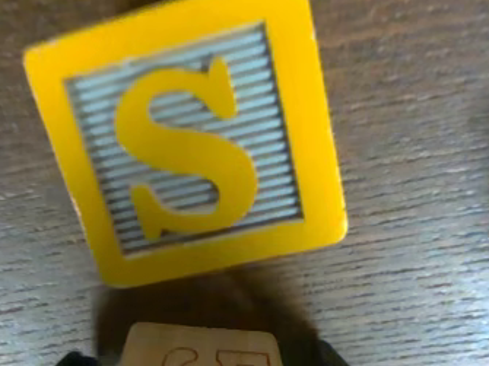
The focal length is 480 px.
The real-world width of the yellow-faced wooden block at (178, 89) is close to 3 cm.
